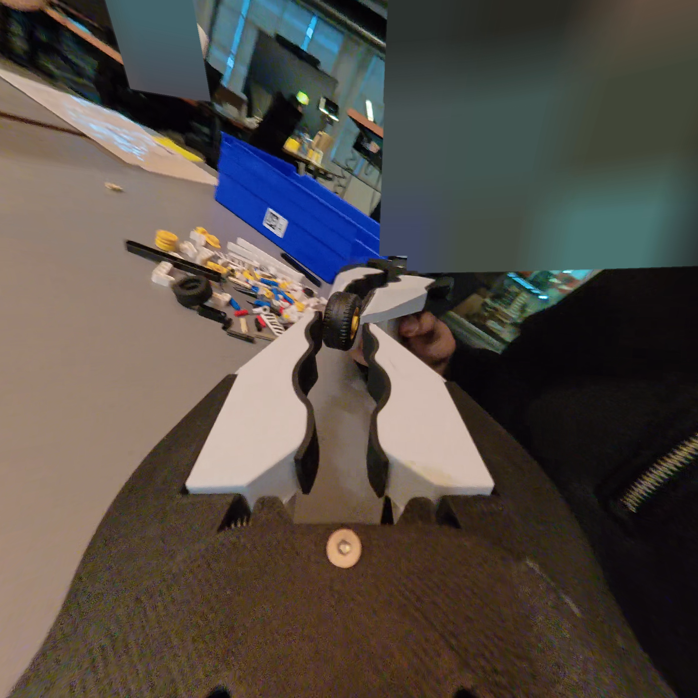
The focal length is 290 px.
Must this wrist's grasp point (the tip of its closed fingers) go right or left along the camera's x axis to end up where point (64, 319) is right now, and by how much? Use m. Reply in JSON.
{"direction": "left", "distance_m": 0.179}

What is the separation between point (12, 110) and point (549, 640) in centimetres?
67.8

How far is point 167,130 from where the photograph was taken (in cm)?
234.4

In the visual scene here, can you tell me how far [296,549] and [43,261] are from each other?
28.6 cm

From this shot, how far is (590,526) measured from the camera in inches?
5.69

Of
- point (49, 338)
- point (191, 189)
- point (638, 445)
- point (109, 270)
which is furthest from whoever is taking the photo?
point (191, 189)

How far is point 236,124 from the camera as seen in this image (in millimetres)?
2238

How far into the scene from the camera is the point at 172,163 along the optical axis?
0.56 m

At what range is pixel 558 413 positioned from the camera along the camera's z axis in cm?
19.3

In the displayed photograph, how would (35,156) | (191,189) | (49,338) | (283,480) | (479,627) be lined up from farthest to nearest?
(191,189)
(35,156)
(49,338)
(283,480)
(479,627)

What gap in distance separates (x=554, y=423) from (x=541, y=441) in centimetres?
1.5

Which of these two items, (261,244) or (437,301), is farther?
(261,244)

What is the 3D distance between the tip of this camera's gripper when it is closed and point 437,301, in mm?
98

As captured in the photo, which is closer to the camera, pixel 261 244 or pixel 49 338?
pixel 49 338

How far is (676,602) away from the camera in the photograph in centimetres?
11.0

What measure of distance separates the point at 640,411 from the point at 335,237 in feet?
1.30

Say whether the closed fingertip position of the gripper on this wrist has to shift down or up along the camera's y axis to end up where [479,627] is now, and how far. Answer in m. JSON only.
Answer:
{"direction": "down", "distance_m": 0.054}

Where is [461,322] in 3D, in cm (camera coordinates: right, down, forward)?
(163.5, -38.8, 425.4)

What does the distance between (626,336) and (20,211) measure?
0.46m

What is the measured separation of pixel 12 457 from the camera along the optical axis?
0.12m

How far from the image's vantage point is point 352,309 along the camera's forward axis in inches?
5.73

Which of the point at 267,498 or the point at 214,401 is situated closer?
the point at 267,498

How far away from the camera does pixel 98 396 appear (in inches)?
6.25

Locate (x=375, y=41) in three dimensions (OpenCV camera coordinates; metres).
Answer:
(0.434, -4.990, 4.760)

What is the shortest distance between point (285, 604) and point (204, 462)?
0.04m

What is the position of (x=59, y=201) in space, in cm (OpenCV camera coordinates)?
(-27.6, -14.1, 28.0)

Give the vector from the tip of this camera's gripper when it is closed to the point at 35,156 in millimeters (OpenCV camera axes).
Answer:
(-345, -197, 169)
